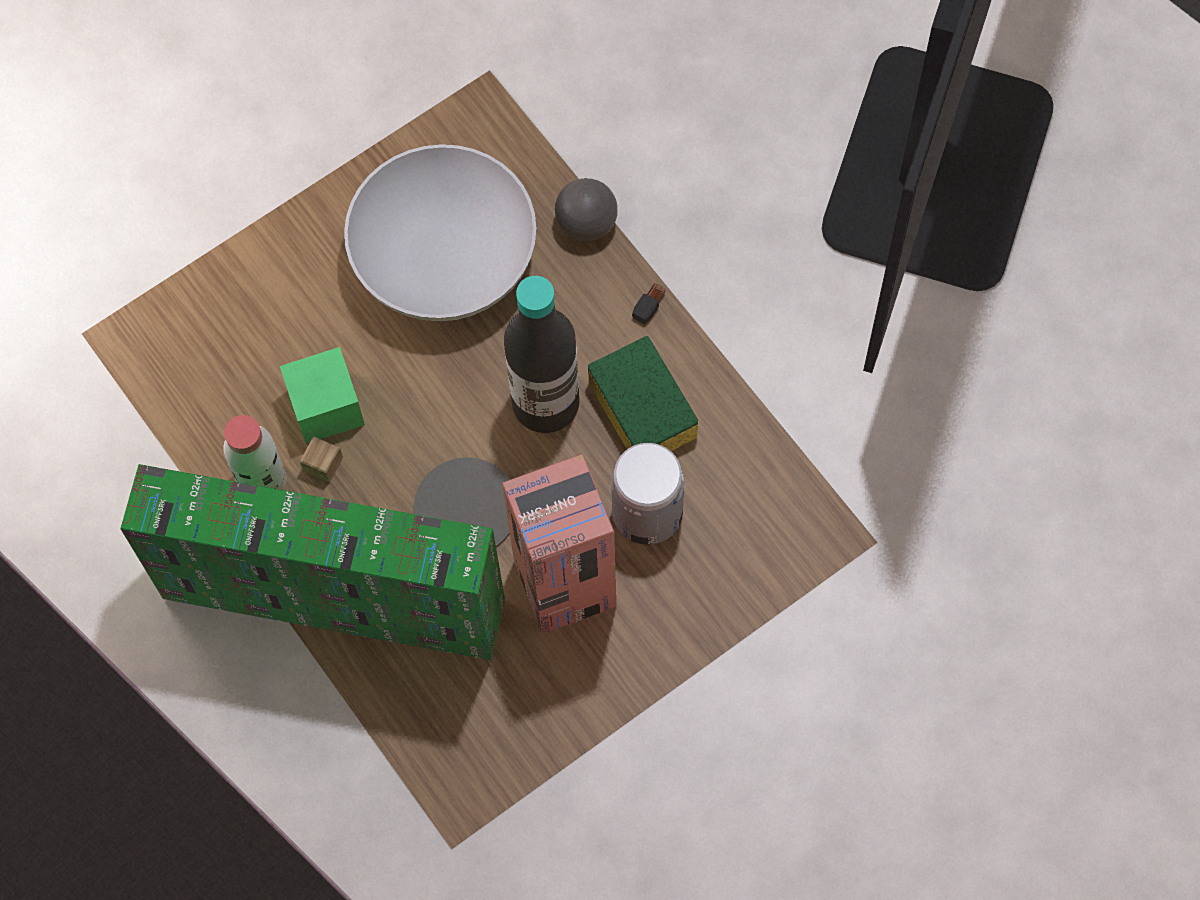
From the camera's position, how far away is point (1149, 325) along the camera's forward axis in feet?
7.17

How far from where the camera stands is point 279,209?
7.343 ft

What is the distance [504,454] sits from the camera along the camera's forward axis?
2.15 m

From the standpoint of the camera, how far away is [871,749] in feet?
6.73

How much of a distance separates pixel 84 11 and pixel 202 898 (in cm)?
113.2

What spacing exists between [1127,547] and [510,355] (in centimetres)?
56.0

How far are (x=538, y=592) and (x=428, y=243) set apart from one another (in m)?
0.40

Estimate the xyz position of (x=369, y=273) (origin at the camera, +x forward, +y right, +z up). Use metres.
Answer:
(2.183, -0.206, 0.158)

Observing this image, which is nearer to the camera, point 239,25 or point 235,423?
point 235,423

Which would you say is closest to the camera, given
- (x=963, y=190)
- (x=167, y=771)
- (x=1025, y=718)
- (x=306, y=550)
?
(x=306, y=550)

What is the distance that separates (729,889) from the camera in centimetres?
201.1

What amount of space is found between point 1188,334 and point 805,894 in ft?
2.01

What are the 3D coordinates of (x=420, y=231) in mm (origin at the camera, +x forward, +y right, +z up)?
(2224, -163, 199)

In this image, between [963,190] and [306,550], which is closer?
[306,550]

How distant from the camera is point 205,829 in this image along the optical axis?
295.9cm

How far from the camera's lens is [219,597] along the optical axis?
6.774ft

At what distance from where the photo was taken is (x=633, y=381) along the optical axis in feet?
6.99
